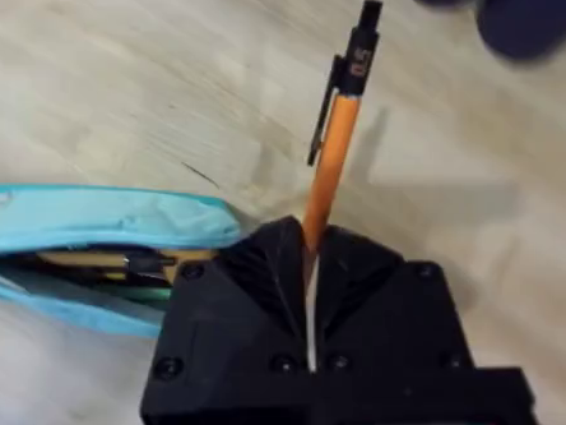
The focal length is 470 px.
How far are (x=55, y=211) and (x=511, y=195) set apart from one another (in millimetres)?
334

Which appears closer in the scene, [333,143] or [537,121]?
[333,143]

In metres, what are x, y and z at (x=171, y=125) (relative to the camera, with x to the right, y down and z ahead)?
(-0.088, -0.069, 0.374)

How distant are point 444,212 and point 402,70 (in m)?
0.118

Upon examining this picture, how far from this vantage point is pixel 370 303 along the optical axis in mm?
152

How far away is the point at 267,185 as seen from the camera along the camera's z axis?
37.1 centimetres

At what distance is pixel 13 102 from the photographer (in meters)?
0.380

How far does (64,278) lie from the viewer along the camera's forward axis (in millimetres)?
339

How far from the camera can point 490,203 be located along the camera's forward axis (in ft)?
1.193

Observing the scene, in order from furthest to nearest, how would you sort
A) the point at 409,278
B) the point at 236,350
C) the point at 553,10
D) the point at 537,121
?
the point at 537,121
the point at 553,10
the point at 409,278
the point at 236,350

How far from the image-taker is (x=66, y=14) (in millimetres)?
378

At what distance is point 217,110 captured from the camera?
0.373 meters

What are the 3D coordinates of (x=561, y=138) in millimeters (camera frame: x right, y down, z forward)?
(223, -59, 360)

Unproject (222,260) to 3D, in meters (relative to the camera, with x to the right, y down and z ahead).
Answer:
(-0.021, 0.017, 0.169)

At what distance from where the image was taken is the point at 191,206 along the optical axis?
323 mm

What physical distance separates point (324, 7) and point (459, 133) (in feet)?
0.485

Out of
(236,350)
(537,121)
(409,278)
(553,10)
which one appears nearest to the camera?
(236,350)

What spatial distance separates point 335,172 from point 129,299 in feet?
0.740

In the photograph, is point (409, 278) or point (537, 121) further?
point (537, 121)

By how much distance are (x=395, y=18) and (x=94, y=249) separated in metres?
0.288

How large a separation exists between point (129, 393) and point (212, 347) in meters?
0.279

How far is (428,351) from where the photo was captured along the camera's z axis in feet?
0.433

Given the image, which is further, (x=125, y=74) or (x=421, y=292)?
(x=125, y=74)
